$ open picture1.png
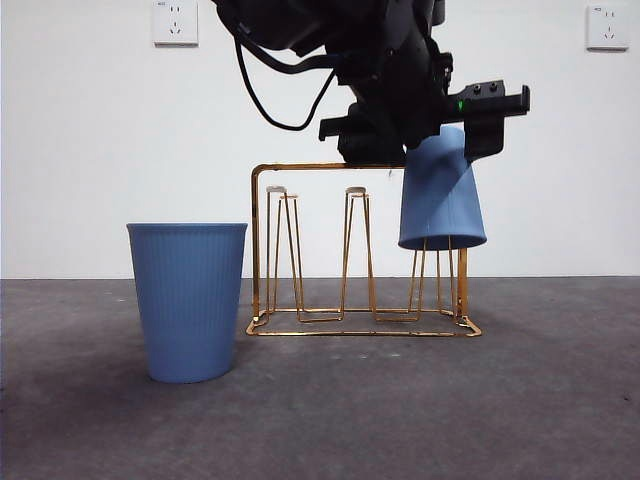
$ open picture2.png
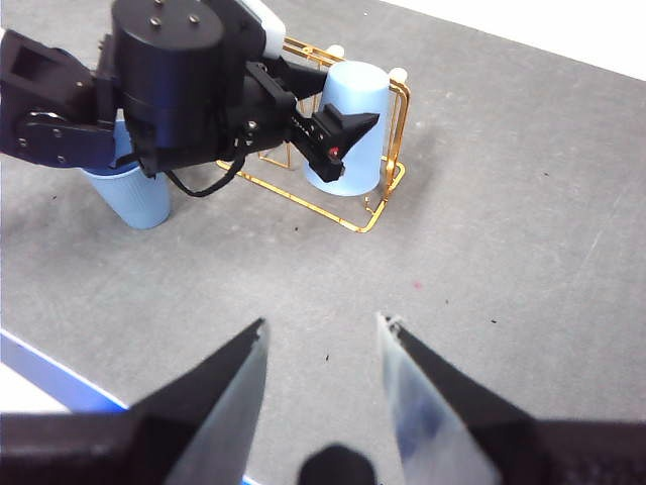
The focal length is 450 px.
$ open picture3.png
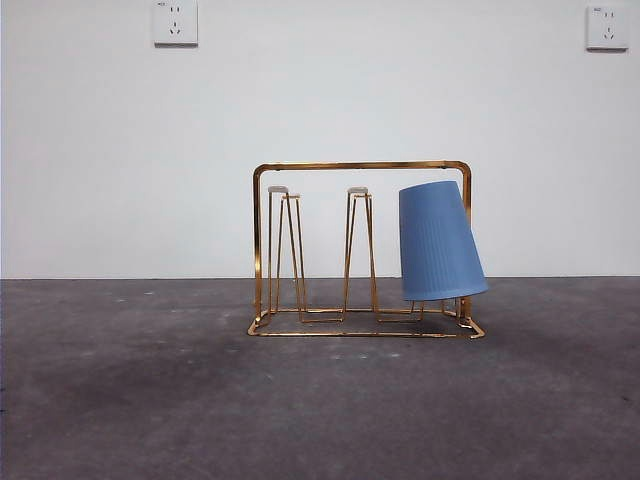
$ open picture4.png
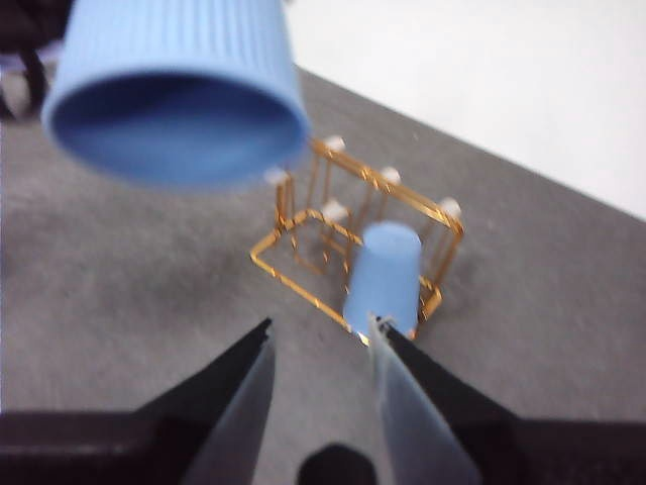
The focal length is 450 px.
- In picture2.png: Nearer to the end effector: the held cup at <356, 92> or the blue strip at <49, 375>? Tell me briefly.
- The held cup is nearer.
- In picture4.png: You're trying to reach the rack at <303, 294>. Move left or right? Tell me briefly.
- It's left for the rack at <303, 294>.
